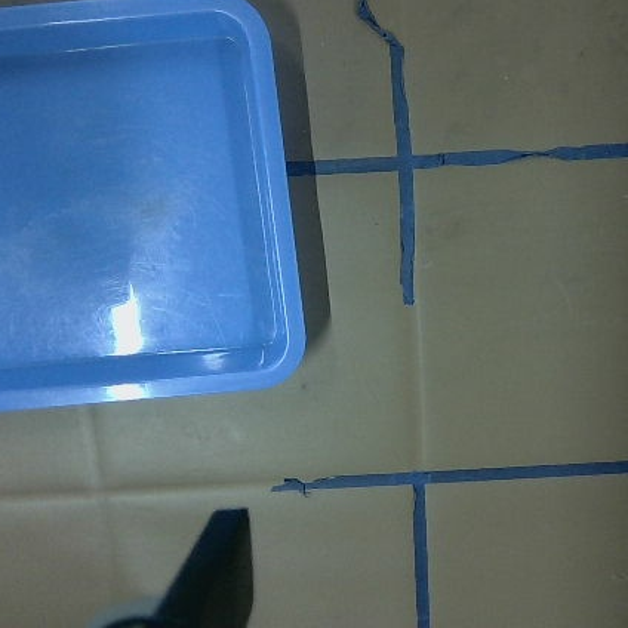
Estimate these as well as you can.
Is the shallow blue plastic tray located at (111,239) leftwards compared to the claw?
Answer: Yes
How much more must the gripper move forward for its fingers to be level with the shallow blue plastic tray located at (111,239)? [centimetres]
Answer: 33.5 cm
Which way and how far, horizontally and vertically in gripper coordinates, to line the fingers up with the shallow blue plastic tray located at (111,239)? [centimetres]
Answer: Left by 22.2 cm, up by 4.5 cm
